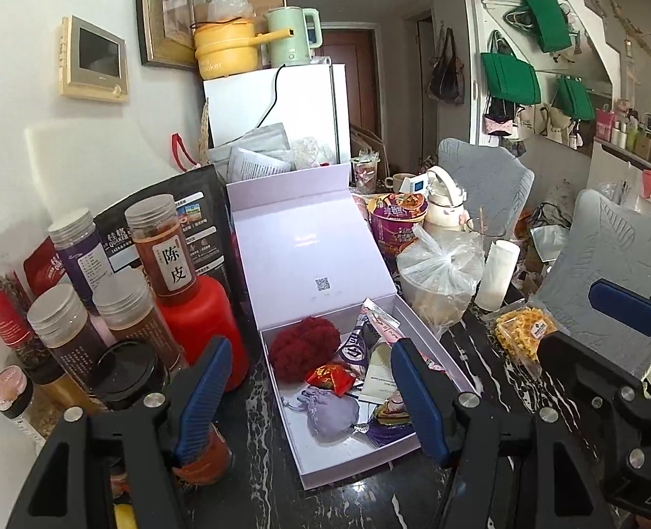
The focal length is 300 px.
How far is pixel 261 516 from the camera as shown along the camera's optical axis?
0.764 feet

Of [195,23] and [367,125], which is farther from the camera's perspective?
[367,125]

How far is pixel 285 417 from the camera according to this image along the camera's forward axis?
12.77 inches

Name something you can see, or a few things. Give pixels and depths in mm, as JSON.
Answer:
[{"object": "pouch", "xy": [332, 415], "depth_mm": 317}, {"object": "red bottle", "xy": [201, 323], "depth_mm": 309}]

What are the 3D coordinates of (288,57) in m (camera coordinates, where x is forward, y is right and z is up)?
(0.857, -0.119, 0.729)

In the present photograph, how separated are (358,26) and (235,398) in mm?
4031

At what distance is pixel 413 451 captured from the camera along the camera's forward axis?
29.5 centimetres

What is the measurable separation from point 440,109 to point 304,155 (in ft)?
6.781

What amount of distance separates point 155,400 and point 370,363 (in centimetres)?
34.6

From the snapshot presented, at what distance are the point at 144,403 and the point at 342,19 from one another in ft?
13.106

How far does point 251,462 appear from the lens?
0.961 feet

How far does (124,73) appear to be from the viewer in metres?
0.416

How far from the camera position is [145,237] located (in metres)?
0.264

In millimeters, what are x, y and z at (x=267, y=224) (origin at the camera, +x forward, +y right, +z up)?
(493, -97, 68)

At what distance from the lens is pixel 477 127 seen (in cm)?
167.5

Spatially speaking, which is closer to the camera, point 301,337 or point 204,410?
point 204,410

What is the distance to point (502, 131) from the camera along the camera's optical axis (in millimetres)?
1568

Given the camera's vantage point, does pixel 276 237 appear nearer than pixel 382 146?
Yes
